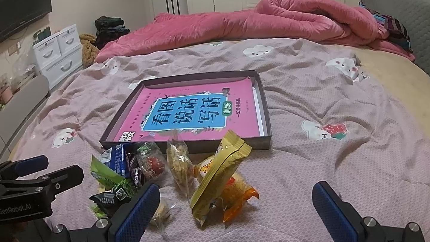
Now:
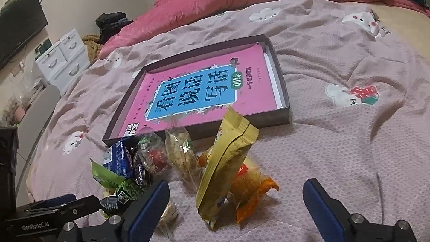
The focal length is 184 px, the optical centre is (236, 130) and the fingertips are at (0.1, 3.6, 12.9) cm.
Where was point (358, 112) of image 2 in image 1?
[327, 144]
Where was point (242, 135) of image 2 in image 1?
[238, 150]
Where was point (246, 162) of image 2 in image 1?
[234, 175]
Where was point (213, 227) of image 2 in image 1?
[202, 226]
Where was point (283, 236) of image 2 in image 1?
[261, 235]
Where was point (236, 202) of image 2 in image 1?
[224, 206]
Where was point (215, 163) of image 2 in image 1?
[216, 169]
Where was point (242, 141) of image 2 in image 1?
[238, 154]
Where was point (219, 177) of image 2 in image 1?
[216, 181]
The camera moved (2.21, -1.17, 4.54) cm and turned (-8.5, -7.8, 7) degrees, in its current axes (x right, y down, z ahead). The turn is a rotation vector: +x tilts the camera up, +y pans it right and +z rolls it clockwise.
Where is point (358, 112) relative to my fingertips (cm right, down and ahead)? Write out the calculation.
Same point in image 1: (327, 144)
Lens distortion: too large to triangulate
Depth: about 19.2 cm
Right of the camera: about 15.2 cm
Down from the camera: about -2.3 cm
Offset = (right, down, depth) - fingertips = (15.2, -2.3, 19.2) - (0.1, 3.6, 12.9) = (15.1, -5.9, 6.3) cm
Between the fingers? no
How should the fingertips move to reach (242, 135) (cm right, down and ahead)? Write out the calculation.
Same point in image 1: (238, 150)
Lens distortion: small
Without the rotation = (238, 150) rotated by (8.5, 7.8, -7) degrees = (264, 121)
Disparity in x = 264 - 242 = 22 px
Pixels from centre = 264 - 236 = 28 px
Depth = (focal length * move right - pixels from centre * move ahead) / disparity = (184 * 2.21 - 28 * 4.54) / 22 = (406.64 - 127.12) / 22 = 279.52 / 22 = 12.7 cm
Right of the camera = (x - centre x) * depth / focal length = (242 - 236) * 12.7 / 184 = 0.4 cm
Down from the camera = (y - centre y) * depth / focal length = (135 - 130) * 12.7 / 184 = 0.3 cm
Offset = (right, down, depth) - fingertips = (0.4, 0.3, 12.7) - (0.1, 3.6, 12.9) = (0.3, -3.3, -0.2) cm
Between the fingers? no
